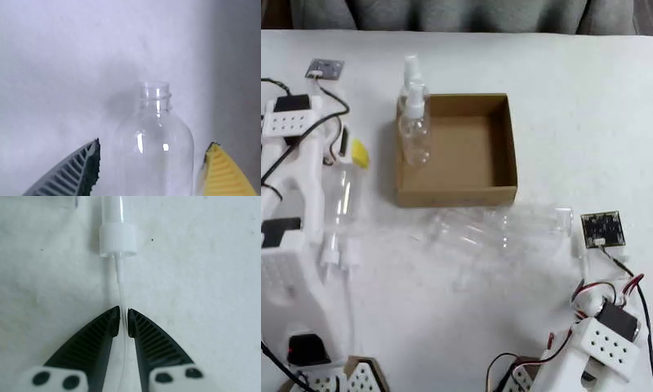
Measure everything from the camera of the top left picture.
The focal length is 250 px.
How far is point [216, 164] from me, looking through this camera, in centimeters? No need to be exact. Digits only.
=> 11
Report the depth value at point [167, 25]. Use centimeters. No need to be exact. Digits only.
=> 14
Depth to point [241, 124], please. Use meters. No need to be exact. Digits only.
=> 0.15
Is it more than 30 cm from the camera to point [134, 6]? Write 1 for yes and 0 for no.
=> 0
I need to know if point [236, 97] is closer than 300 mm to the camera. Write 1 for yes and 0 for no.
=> 1
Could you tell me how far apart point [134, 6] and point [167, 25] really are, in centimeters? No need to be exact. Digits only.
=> 2
